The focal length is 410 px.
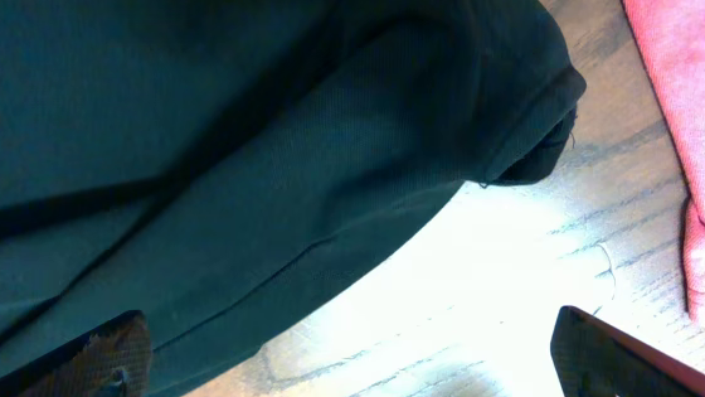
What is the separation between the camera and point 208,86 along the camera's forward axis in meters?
0.164

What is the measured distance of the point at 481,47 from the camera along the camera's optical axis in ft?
0.463

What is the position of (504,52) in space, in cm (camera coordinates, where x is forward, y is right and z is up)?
(14.1, 5.3, 5.1)

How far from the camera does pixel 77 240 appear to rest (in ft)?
0.631

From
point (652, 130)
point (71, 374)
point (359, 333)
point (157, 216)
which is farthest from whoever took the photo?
point (359, 333)

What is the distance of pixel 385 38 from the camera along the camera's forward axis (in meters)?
0.145

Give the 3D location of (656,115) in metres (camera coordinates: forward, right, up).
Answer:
(0.157, 0.117, 0.032)

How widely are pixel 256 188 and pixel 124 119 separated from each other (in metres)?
0.065

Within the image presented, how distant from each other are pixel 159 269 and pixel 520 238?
0.536ft

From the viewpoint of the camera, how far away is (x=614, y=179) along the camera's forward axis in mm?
167

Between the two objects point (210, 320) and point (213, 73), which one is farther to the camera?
point (210, 320)

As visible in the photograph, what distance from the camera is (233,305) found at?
0.197 meters

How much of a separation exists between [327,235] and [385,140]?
4.8 cm

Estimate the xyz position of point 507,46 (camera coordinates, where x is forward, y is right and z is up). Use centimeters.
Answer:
(14.1, 5.4, 5.3)

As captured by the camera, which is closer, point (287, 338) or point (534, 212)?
point (534, 212)

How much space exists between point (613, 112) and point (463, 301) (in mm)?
102

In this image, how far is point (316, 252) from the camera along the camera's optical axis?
18.3 centimetres

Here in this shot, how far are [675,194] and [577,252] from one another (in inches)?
1.73

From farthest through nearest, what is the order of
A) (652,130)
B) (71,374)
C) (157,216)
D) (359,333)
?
(359,333)
(157,216)
(652,130)
(71,374)

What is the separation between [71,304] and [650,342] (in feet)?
0.922

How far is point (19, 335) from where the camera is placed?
20.8 cm

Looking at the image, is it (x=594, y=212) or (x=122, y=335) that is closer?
(x=122, y=335)

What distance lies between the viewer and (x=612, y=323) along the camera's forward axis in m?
0.193
